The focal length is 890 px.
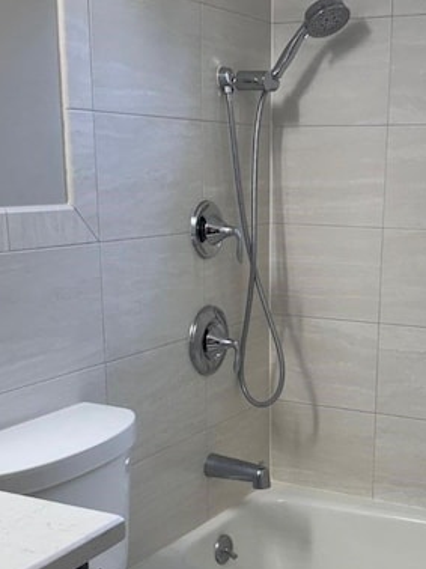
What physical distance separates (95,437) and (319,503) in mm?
1026

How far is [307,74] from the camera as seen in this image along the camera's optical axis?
7.84 ft

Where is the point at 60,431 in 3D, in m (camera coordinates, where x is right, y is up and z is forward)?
(-0.27, -0.26, 1.56)

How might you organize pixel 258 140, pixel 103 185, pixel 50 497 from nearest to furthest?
1. pixel 50 497
2. pixel 103 185
3. pixel 258 140

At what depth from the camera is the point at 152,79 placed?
6.49 feet

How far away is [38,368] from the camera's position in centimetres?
170

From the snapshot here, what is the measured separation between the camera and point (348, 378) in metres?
2.42

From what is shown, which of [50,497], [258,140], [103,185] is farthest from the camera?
[258,140]

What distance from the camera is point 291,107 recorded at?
2424 mm

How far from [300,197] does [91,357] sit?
0.87 m

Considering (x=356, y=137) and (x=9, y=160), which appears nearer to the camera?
(x=9, y=160)

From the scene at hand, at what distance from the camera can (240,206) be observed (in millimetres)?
2255

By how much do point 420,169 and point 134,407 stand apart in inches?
36.9

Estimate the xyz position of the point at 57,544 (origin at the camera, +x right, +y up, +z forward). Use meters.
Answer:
(-0.16, -0.26, 0.90)

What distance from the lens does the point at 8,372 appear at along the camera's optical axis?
162 centimetres

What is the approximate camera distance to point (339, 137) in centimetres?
236

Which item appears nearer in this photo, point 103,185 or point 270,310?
point 103,185

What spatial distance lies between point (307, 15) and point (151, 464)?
113 cm

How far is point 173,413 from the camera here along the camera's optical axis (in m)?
2.11

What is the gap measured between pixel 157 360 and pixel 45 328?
395 millimetres

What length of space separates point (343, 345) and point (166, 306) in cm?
59

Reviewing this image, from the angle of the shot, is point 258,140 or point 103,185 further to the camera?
point 258,140

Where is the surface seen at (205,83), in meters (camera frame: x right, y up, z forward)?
(-0.01, 0.46, 2.16)
